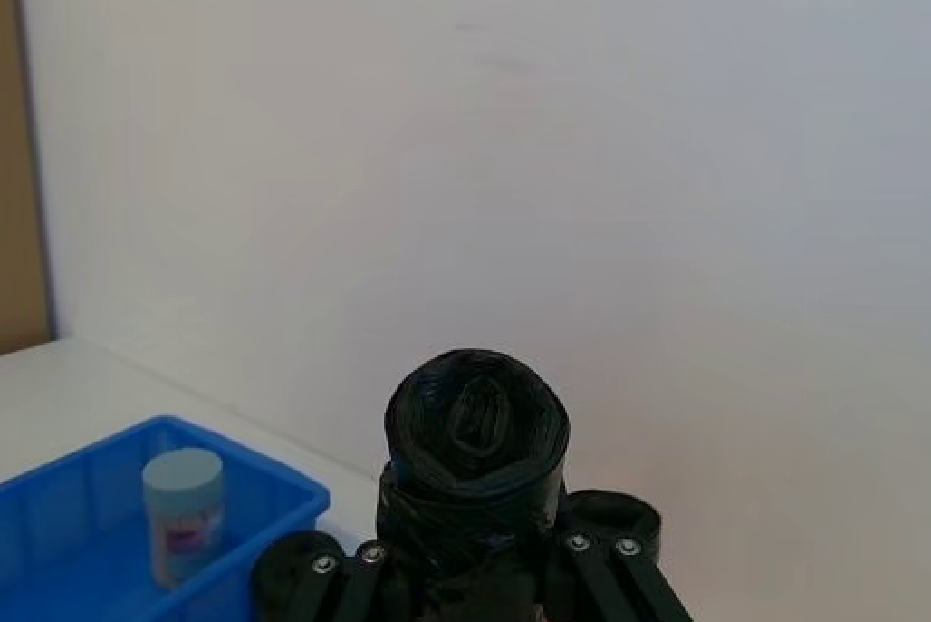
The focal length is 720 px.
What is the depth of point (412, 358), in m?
0.560
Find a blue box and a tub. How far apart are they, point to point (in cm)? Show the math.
Blue box: pixel (4, 568), depth ≈ 45.7 cm
Tub: pixel (182, 514), depth ≈ 44.8 cm
Difference in the image plane ≈ 12.5 cm
Depth difference = 45.7 - 44.8 = 0.9 cm
Distance = sqrt(difference in the image plane^2 + depth difference^2) = sqrt(12.5^2 + 0.9^2) = 12.5 cm
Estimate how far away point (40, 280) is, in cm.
82.5
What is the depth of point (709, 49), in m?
0.392
